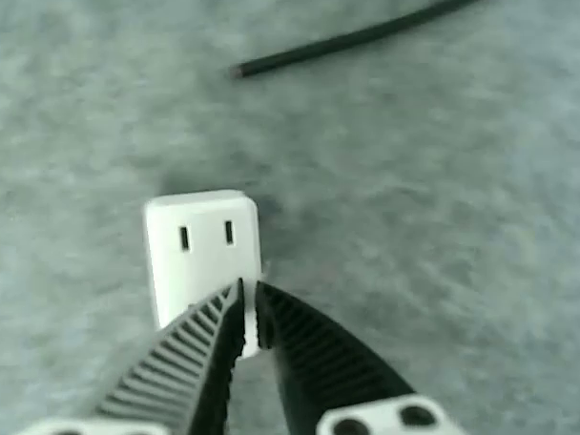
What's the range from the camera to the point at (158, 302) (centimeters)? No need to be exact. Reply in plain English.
The depth of the point at (158, 302) is 13 cm.
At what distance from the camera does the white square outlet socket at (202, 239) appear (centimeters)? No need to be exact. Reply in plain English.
The depth at the white square outlet socket at (202, 239) is 12 cm.
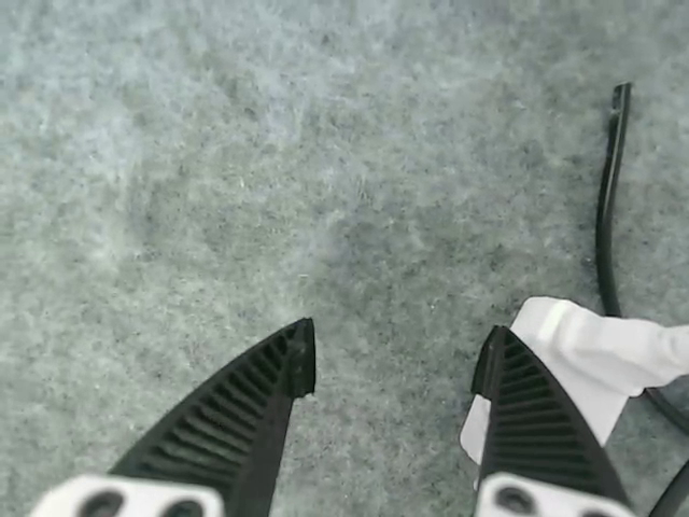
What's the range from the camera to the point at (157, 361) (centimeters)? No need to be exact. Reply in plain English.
The depth of the point at (157, 361) is 14 cm.
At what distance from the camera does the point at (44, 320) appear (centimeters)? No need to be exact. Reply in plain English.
The depth at the point at (44, 320) is 14 cm.
